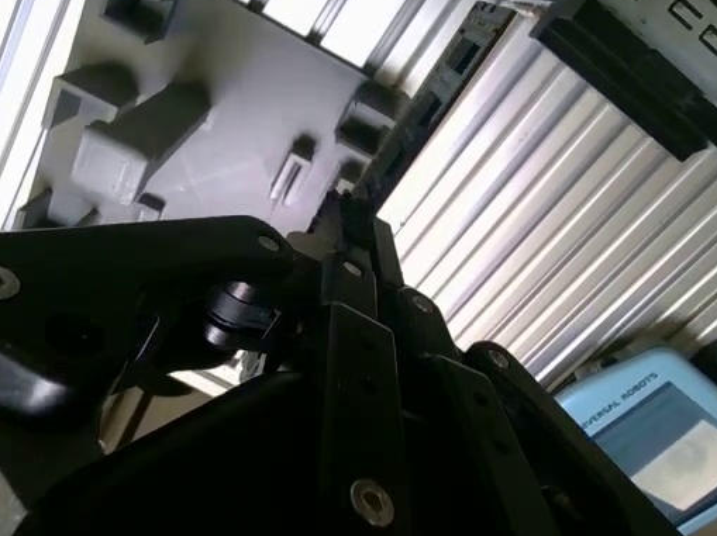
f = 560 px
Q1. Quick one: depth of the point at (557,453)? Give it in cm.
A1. 9.8 centimetres

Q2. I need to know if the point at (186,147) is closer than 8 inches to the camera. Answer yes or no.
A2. no

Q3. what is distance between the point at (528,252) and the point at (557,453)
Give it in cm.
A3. 32.9 centimetres

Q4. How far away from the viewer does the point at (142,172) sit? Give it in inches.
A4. 9.1 inches

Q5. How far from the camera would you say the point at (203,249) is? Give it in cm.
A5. 9.8 centimetres

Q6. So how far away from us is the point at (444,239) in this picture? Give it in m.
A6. 0.406 metres

